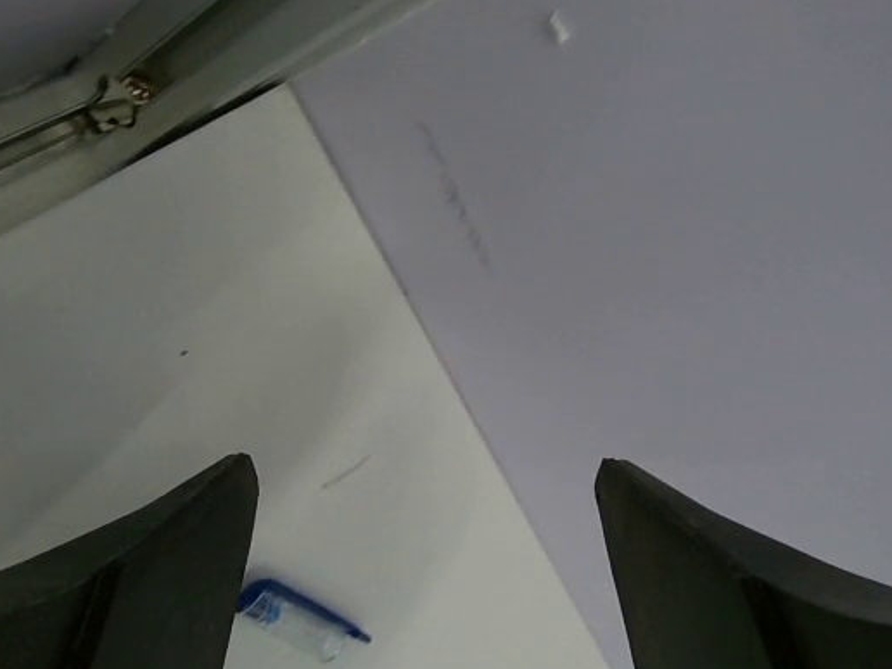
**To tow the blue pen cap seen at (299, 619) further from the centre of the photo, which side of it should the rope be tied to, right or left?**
left

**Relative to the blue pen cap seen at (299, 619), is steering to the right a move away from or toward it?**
away from

